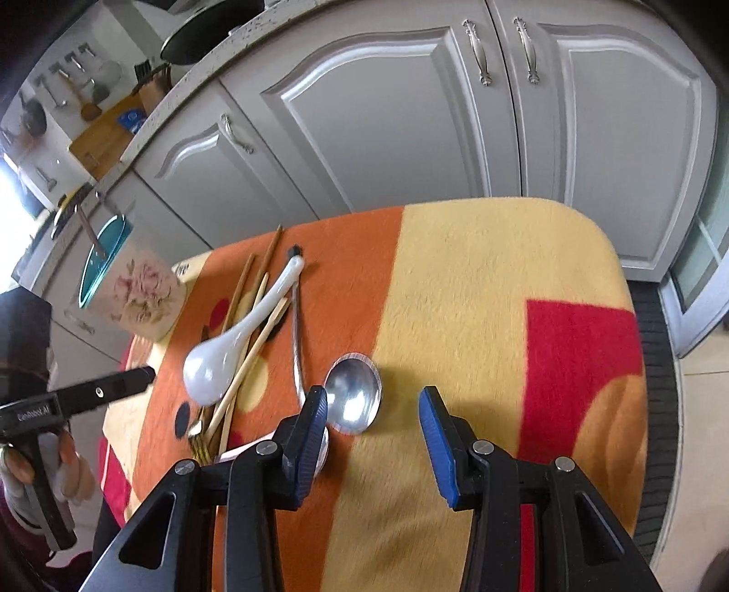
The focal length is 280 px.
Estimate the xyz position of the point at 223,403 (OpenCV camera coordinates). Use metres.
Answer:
(-0.103, 0.058, 0.177)

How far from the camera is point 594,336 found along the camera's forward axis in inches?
4.38

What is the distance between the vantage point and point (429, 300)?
0.531ft

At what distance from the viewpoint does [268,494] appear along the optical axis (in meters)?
0.063

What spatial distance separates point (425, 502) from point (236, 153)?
639 mm

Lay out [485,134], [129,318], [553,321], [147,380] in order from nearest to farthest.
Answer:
[553,321] < [147,380] < [129,318] < [485,134]

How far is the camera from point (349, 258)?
205mm

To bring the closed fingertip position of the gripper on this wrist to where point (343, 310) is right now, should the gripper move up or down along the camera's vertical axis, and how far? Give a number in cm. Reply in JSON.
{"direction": "up", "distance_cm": 4.5}

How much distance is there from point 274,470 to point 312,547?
88mm

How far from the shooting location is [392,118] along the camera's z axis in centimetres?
36.0

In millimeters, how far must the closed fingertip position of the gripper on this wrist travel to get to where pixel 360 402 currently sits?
9

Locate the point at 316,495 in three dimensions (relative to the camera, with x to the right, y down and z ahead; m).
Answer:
(-0.027, 0.093, 0.129)

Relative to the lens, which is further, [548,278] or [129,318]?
[129,318]

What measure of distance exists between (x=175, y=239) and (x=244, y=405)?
790mm

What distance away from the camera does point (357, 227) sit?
220 mm

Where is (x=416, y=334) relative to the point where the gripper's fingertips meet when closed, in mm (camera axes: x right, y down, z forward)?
(26, -30, 25)

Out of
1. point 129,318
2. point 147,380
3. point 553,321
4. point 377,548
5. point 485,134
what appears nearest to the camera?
point 377,548

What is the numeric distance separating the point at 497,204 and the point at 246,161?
531 mm

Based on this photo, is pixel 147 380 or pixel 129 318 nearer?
pixel 147 380

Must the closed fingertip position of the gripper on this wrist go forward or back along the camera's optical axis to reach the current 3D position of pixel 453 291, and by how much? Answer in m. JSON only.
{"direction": "forward", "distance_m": 0.029}

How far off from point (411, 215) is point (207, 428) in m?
0.223

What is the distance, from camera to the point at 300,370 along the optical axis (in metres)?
0.170

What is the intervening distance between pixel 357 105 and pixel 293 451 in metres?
0.470

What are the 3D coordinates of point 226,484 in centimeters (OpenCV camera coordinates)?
(-4.1, 4.7, 6.5)

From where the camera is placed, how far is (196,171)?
51.6 centimetres

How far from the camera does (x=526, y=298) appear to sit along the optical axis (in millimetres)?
138

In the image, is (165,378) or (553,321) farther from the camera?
(165,378)
